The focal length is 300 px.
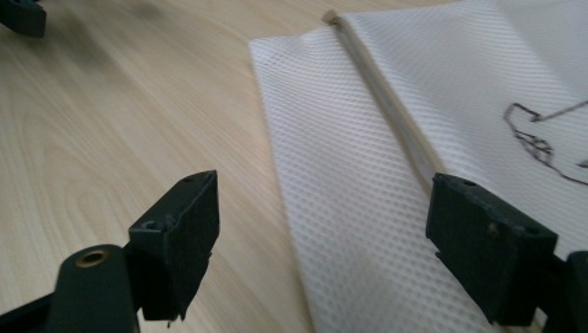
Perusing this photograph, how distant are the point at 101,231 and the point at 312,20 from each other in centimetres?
21.5

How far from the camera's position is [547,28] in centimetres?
21.5

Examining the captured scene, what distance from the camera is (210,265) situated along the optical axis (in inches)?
5.43

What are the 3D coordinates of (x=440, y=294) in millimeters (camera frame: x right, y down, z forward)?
(59, 52, 121)

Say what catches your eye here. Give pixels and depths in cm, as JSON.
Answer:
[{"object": "zipper", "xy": [387, 104], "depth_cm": 16.4}]

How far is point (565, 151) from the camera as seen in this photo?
15.3 centimetres

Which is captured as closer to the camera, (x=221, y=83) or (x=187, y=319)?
(x=187, y=319)

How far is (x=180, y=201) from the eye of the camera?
76 mm

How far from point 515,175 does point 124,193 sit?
203mm

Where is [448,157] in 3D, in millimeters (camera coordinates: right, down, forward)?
(70, -4, 135)

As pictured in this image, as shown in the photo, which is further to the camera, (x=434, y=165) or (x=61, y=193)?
(x=61, y=193)

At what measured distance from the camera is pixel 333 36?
0.702 feet

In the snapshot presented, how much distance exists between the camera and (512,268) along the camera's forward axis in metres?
0.062

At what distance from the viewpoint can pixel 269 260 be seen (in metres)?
0.138

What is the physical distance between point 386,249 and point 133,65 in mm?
222

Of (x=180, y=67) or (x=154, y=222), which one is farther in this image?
(x=180, y=67)

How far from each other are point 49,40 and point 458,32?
0.337 metres

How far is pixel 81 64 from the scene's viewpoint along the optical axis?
23.7 cm
